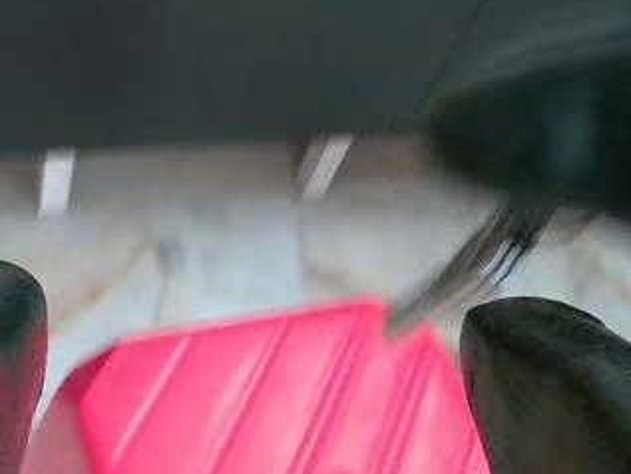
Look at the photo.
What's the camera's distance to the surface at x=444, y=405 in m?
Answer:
0.552 metres.
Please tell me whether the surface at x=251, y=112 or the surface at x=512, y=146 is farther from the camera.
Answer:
The surface at x=251, y=112.
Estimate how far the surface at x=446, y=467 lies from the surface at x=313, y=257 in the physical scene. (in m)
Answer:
0.692 metres.
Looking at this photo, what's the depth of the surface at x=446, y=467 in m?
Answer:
0.520 metres.
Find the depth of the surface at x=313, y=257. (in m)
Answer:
1.196 metres.
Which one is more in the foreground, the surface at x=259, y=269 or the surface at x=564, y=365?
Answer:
The surface at x=564, y=365.
